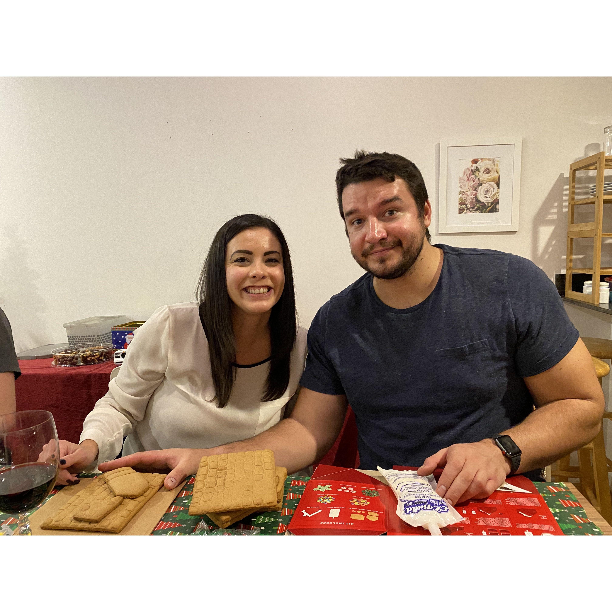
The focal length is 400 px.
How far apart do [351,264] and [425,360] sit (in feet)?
2.13

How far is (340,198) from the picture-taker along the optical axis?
3.05 feet

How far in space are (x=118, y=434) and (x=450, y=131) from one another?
1336 mm

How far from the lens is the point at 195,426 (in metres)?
1.00

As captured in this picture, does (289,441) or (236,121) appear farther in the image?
(236,121)

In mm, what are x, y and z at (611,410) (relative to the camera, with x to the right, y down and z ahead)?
(1051, 361, 1365)

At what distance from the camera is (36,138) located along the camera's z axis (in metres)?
1.41

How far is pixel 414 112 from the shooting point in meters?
1.30

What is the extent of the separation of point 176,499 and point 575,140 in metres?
1.54

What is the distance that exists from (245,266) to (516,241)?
3.05 ft

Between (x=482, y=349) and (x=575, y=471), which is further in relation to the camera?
(x=575, y=471)

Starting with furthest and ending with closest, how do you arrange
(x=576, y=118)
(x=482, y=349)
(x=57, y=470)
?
1. (x=576, y=118)
2. (x=482, y=349)
3. (x=57, y=470)

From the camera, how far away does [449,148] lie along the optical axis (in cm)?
129

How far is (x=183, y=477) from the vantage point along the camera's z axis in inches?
25.1

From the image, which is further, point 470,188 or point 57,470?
point 470,188

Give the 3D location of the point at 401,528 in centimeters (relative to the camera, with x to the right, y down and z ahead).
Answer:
(12, 28, 50)

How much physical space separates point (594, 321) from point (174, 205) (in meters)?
1.56

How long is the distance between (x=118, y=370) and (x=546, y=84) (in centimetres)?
161

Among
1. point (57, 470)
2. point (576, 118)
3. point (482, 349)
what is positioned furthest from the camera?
point (576, 118)

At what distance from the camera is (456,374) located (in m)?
0.86

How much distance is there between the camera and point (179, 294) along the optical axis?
4.75 ft

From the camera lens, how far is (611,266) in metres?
1.29

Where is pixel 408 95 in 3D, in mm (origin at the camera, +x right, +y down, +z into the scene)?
(337, -689, 1298)
